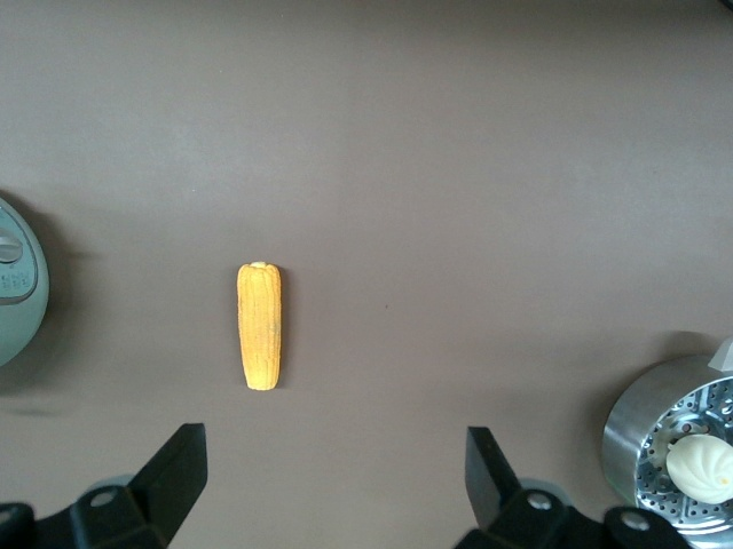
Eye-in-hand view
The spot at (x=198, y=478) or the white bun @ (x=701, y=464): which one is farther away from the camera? the white bun @ (x=701, y=464)
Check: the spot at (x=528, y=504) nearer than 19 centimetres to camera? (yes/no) yes
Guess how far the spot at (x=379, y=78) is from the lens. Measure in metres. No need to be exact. ~0.52 metres
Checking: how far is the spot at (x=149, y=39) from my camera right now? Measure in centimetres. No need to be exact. ~53 centimetres
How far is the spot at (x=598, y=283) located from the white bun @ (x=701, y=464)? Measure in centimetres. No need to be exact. ~24 centimetres
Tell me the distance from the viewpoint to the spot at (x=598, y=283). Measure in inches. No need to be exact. ~21 inches
